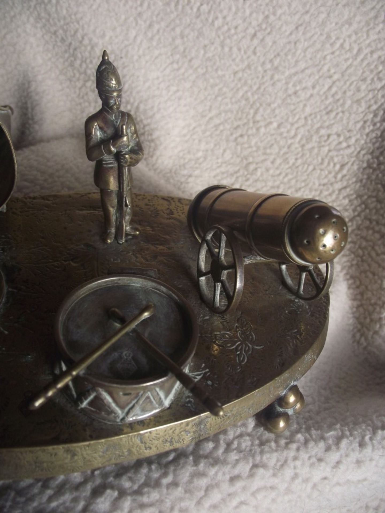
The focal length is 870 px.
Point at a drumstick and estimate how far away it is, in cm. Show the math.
Position in the image: (89, 359)
Opposite edges: (29, 408), (153, 306)
Apparent size = sqrt((153 - 29)**2 + (408 - 306)**2) = 161 px
True size ~ 5.3 cm
Depth = focal length * true size / apparent size = 870 * 5.3 / 161 = 28.6 cm
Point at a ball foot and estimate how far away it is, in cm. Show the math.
Position in the image: (282, 410)
Opposite edges: (265, 428), (300, 391)
Apparent size = sqrt((300 - 265)**2 + (428 - 391)**2) = 51 px
True size ~ 2.1 cm
Depth = focal length * true size / apparent size = 870 * 2.1 / 51 = 35.8 cm
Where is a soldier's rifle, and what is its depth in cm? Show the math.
Position in the image: (122, 194)
Opposite edges: (120, 243), (124, 124)
Apparent size = sqrt((124 - 120)**2 + (243 - 124)**2) = 119 px
True size ~ 5.2 cm
Depth = focal length * true size / apparent size = 870 * 5.2 / 119 = 38.0 cm
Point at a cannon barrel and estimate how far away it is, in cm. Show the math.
Position in the image: (272, 224)
Opposite edges: (190, 205), (346, 240)
Apparent size = sqrt((346 - 190)**2 + (240 - 205)**2) = 160 px
True size ~ 6.2 cm
Depth = focal length * true size / apparent size = 870 * 6.2 / 160 = 33.7 cm
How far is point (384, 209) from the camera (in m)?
0.46
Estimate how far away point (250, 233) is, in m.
0.35
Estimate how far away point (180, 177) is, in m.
0.51
